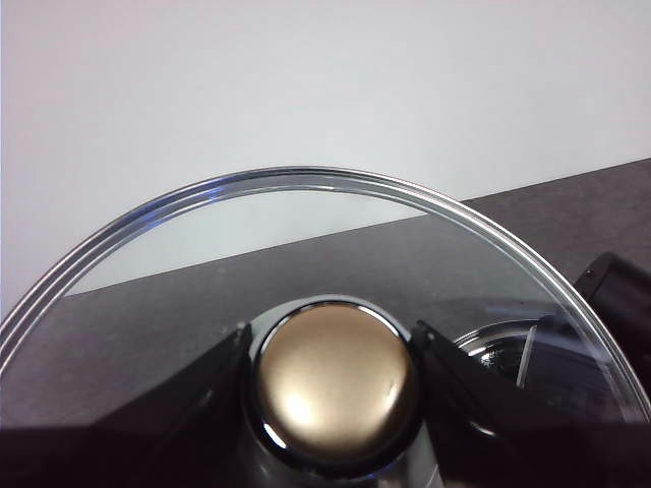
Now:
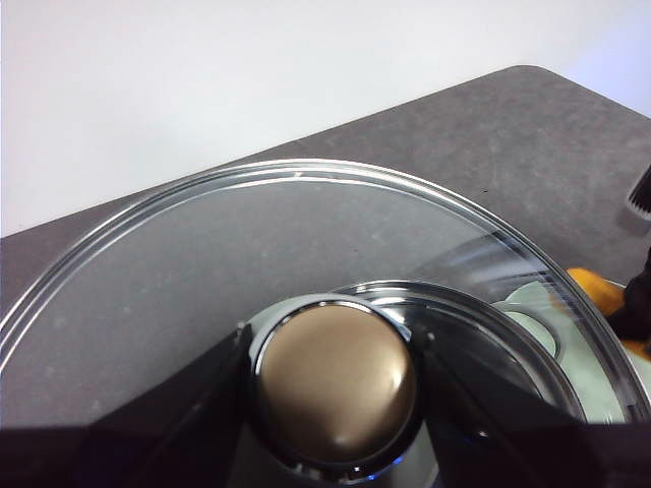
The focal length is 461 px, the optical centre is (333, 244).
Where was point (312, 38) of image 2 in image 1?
[499, 111]
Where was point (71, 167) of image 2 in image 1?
[290, 204]
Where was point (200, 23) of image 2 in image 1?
[406, 99]
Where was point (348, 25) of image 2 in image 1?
[535, 101]
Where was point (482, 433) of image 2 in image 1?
on the gripper
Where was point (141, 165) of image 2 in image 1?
[340, 208]
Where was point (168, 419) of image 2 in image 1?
on the gripper
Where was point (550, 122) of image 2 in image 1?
out of view
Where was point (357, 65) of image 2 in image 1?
[540, 135]
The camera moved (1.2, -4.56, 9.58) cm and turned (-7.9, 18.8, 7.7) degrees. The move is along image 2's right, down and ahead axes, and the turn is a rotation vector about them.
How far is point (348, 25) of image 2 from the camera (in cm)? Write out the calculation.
Match in image 1: (535, 101)
Lens distortion: small
Without the rotation = (535, 101) rotated by (7.9, -18.8, -7.7) degrees = (354, 26)
Disparity in x = 354 - 348 = 6 px, too small to triangulate
Depth ≈ 73.1 cm
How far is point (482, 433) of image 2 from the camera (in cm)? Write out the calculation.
Match in image 1: it moves with the camera, so can't triangulate
Depth ≈ 8.4 cm
